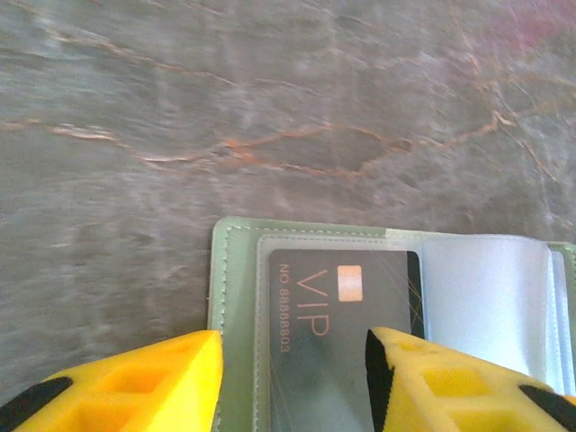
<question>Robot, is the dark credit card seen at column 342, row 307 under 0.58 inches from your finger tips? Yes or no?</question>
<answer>no</answer>
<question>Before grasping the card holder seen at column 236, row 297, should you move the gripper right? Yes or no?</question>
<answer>no</answer>
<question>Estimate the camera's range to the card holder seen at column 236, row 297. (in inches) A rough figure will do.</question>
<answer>about 4 inches</answer>
